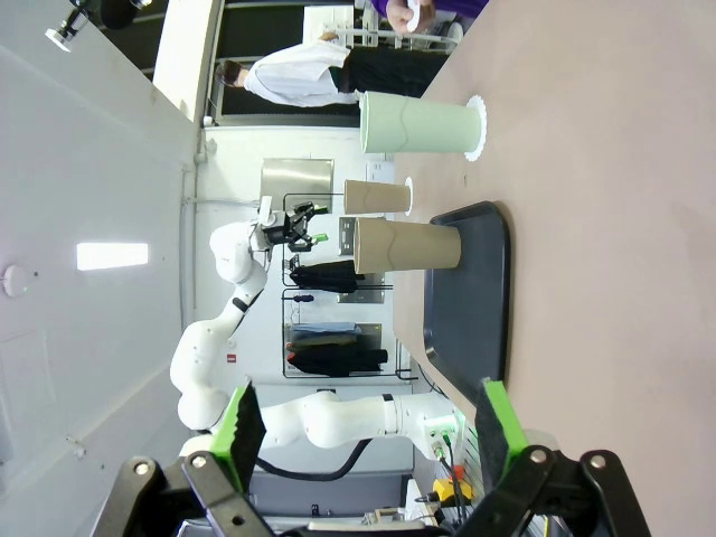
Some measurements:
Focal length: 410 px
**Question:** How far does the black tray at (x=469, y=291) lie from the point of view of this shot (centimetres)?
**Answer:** Approximately 56 centimetres.

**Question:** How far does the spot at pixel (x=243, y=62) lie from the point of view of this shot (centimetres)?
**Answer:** Approximately 399 centimetres.

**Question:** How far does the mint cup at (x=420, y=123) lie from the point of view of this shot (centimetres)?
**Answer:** Approximately 50 centimetres.

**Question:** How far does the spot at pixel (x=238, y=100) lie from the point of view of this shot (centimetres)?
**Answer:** Approximately 411 centimetres.

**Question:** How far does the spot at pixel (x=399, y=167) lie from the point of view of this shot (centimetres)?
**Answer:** Approximately 108 centimetres.

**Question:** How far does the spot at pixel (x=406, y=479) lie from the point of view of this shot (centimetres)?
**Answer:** Approximately 459 centimetres.

